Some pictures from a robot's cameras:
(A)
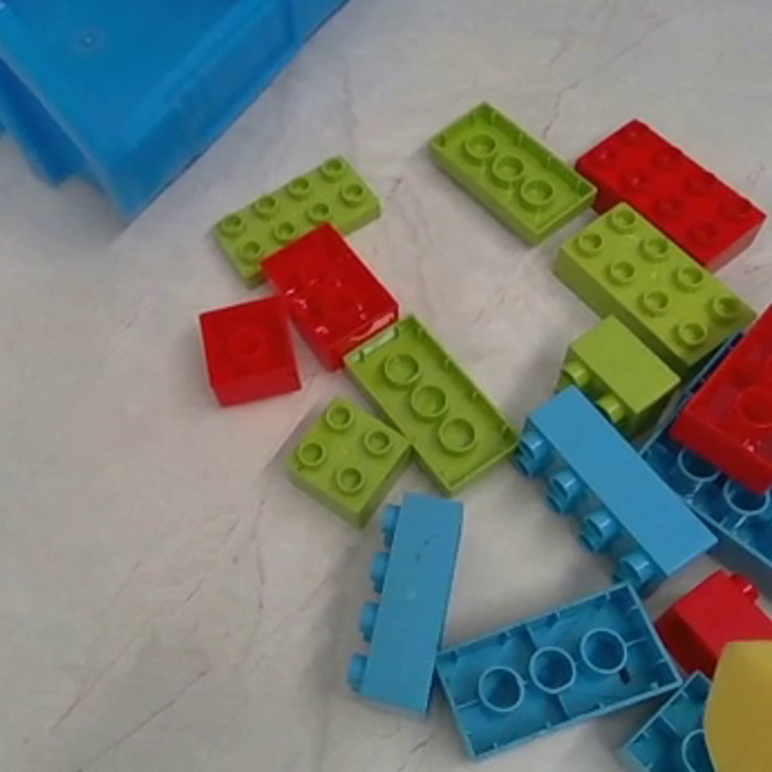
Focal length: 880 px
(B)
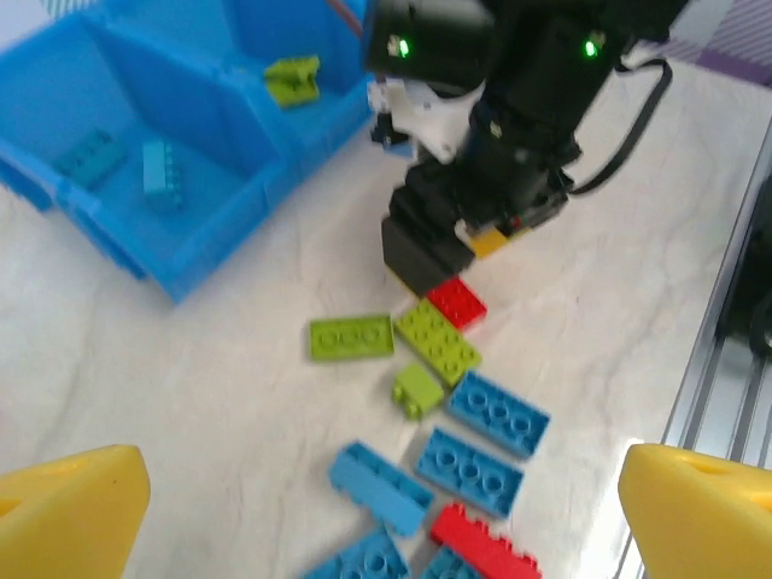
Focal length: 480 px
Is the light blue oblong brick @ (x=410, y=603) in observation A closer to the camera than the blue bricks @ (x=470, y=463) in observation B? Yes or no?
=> Yes
